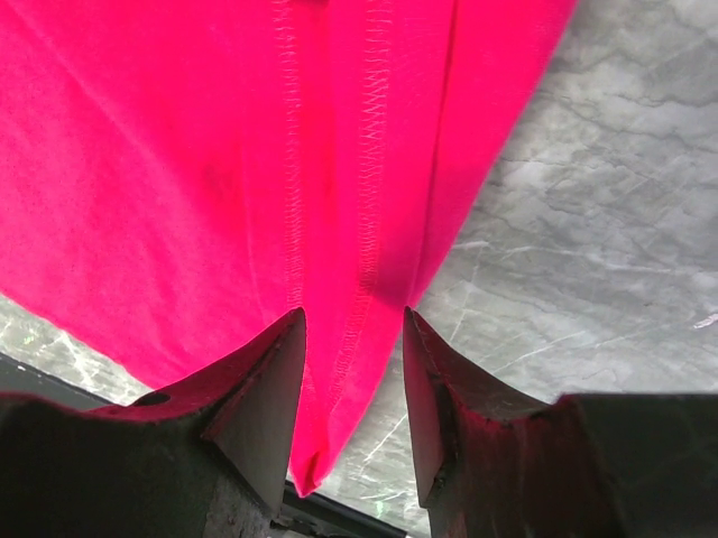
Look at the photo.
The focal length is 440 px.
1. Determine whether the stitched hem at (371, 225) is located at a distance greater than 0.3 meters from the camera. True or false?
false
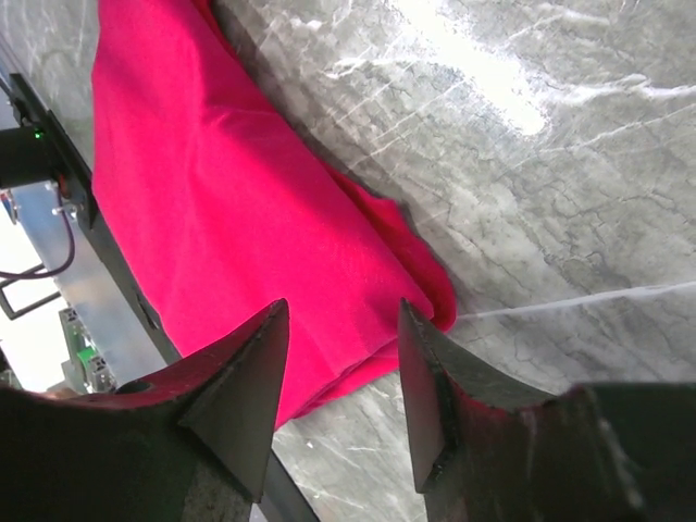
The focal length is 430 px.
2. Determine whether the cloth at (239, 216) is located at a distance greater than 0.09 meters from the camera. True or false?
true
